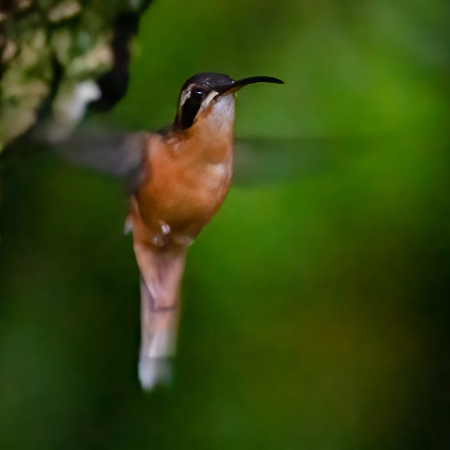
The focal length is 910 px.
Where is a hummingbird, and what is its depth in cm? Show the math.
Location: (174, 203)
Edges: (143, 388), (201, 75)
Apparent size = √((201 − 143)² + (388 − 75)²) = 318 px
True size ≈ 9.8 cm
Distance from the camera = focal length × true size / apparent size = 910 × 9.8 / 318 = 28.0 cm
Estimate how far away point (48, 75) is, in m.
0.289
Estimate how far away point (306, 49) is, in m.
0.404
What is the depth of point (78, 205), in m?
0.388
